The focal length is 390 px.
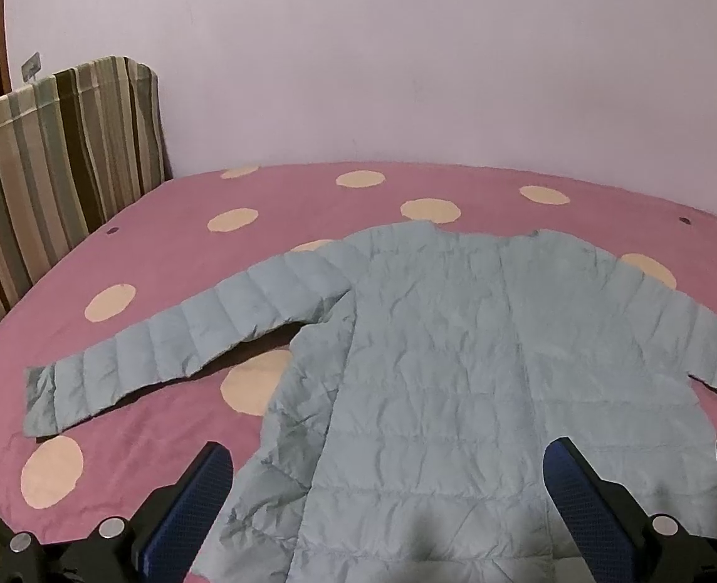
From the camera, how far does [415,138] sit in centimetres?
88.2

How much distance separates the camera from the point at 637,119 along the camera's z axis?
668 mm

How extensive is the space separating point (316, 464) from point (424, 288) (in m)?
0.255

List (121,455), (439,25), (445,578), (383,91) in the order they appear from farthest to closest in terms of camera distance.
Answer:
(383,91) > (439,25) > (121,455) > (445,578)

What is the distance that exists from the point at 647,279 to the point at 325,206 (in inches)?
22.45

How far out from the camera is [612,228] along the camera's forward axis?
60.4 cm

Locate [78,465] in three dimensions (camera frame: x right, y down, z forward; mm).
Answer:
(-288, 162, 283)

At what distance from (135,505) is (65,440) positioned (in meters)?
0.142

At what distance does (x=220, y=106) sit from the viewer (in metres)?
0.947

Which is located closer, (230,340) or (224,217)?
(230,340)

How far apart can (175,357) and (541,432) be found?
37.6 centimetres

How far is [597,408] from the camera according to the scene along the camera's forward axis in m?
0.283

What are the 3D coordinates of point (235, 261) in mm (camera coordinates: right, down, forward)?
(-191, -49, 583)

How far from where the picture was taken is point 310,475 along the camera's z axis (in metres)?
0.263

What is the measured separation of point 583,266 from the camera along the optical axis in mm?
482

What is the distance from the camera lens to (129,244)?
70.2 centimetres

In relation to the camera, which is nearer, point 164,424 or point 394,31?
point 164,424

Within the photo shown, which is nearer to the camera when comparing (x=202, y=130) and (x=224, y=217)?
(x=224, y=217)

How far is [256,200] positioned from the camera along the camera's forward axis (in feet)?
2.572

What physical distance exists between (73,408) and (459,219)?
24.87 inches

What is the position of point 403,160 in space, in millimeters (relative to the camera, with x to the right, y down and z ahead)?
(107, -328, 922)

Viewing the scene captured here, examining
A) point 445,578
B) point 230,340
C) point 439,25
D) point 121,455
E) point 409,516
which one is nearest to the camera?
point 445,578

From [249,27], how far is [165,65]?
1.003 ft
